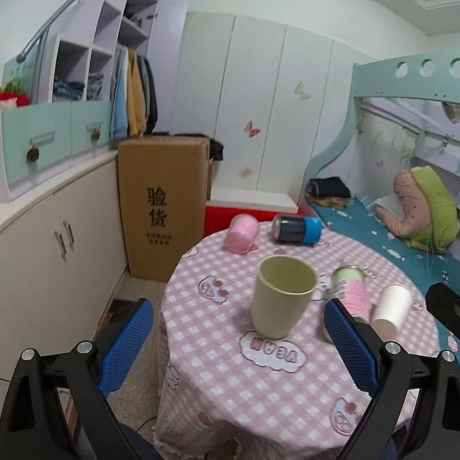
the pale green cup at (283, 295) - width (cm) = 6.8
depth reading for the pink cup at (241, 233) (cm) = 45.5
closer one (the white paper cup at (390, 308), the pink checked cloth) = pink checked cloth
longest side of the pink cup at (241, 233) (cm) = 9.3
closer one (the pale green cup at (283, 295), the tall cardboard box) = pale green cup
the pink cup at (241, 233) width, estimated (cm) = 6.0
